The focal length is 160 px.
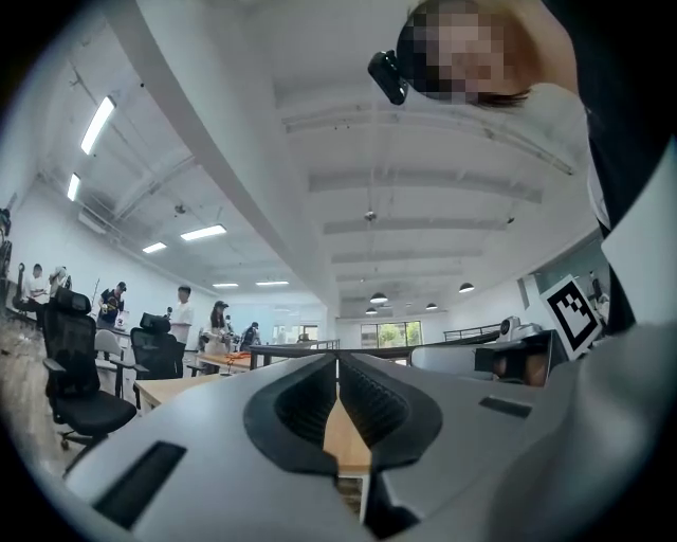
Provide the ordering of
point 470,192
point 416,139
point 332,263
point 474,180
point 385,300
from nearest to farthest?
point 416,139 < point 474,180 < point 470,192 < point 385,300 < point 332,263

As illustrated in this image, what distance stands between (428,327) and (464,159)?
22.661ft

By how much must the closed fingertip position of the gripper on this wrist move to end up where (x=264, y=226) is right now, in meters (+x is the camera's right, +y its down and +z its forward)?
(-0.785, -0.541, 1.471)

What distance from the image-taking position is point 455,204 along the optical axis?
3.232 metres

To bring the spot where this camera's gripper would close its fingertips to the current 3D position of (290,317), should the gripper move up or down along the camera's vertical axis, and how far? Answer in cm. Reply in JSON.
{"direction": "down", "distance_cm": 180.5}

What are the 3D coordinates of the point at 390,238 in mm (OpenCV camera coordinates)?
(1593, -1001, 4646)

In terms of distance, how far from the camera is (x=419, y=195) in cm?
309.9

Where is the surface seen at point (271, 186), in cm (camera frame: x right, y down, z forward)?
(-72.0, -91.8, 153.6)

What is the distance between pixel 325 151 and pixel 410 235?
3386mm

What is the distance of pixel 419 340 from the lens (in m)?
6.616

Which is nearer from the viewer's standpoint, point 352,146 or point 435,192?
point 352,146

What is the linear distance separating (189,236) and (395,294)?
771.7 centimetres

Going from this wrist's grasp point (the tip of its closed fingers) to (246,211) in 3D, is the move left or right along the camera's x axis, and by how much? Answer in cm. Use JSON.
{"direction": "left", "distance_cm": 87.6}

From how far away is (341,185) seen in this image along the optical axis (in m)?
2.739

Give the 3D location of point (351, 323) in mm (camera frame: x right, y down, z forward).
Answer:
(657, 2496, 7495)

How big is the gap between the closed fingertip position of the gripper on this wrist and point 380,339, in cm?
766.4

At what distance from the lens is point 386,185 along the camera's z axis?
8.842 ft

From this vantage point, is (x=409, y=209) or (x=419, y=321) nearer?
(x=409, y=209)

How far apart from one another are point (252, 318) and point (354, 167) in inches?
259.03

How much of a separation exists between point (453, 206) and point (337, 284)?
530.0 cm

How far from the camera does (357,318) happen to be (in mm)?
7383

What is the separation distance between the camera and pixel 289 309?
6.408m

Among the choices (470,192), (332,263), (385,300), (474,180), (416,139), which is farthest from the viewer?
(332,263)

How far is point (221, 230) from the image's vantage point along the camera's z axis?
8.458 ft

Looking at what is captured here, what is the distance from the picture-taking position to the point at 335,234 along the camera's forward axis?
4398 mm

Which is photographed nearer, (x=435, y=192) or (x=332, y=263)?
(x=435, y=192)

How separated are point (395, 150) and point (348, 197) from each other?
133.2cm
